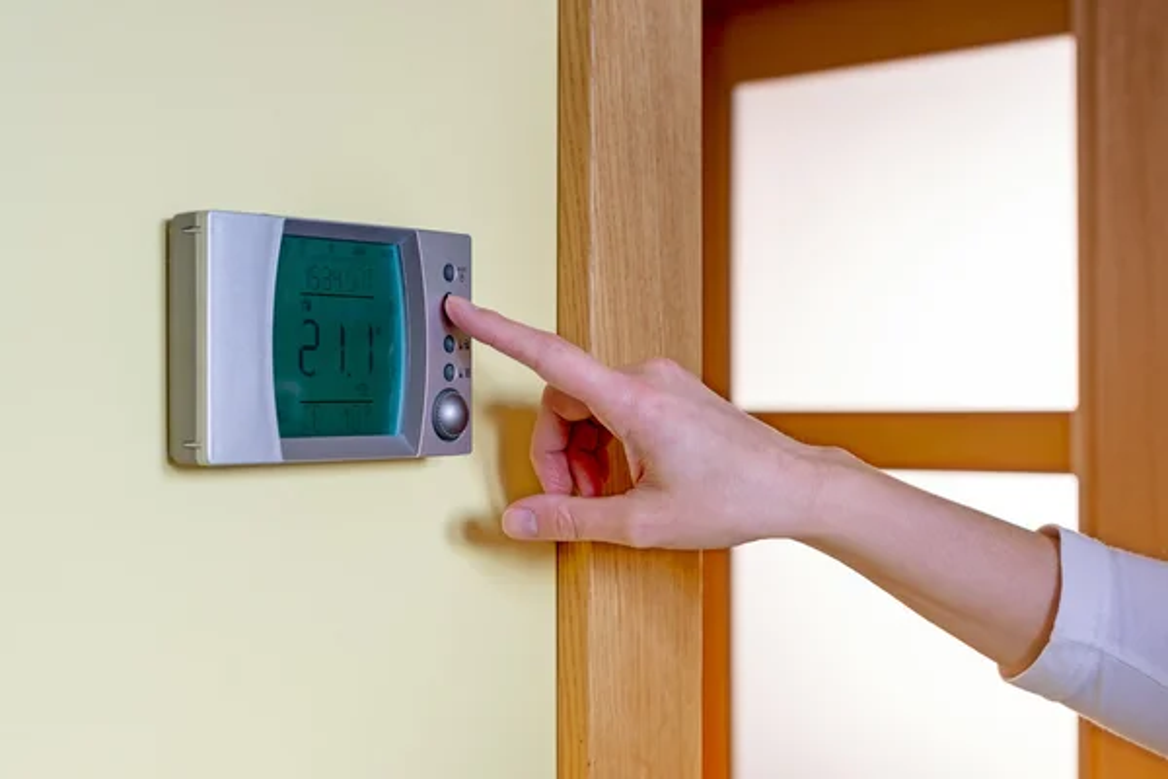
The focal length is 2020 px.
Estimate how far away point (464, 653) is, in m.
0.935
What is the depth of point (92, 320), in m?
0.780
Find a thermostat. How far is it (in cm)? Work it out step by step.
Position in the image: (312, 339)
Edge pixels: (172, 328), (468, 355)
Apparent span = sqrt((468 - 172)^2 + (355 - 328)^2) = 297 px
Real span: about 12.3 cm
Distance from the camera = focal length * real span / apparent span = 2020 * 12.3 / 297 = 83.7 cm
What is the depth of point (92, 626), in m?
0.781
